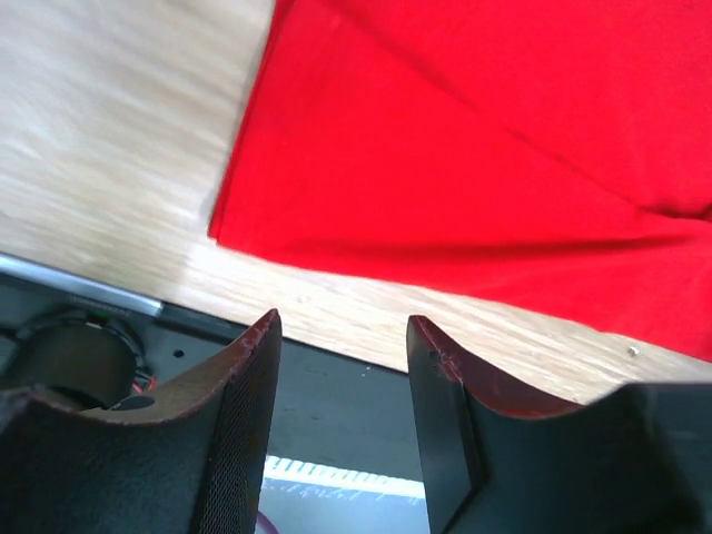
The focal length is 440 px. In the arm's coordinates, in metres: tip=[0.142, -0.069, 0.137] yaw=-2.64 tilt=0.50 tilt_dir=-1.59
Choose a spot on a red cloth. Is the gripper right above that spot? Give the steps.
Red cloth: at (510, 152)
Spot straight below the gripper: (293, 211)
Gap right in the image ≈ 0.139 m
Gap up in the image ≈ 0.029 m
Image right, in the arm's axes = (cos(yaw), sin(yaw)) = (cos(-2.64), sin(-2.64)) = (-0.877, -0.481)
Image up, in the arm's axes = (-sin(yaw), cos(yaw)) = (0.481, -0.877)
Move = gap right · image right + gap up · image up = 0.139 · (-0.877, -0.481) + 0.029 · (0.481, -0.877) = (-0.108, -0.092) m
Target = tip + move = (0.142, -0.069) + (-0.108, -0.092) = (0.034, -0.161) m
Distance to move = √((-0.108)² + (-0.092)²) = 0.142 m
Lined up (within 0.02 m)? 0.142 ≥ 0.02, so no
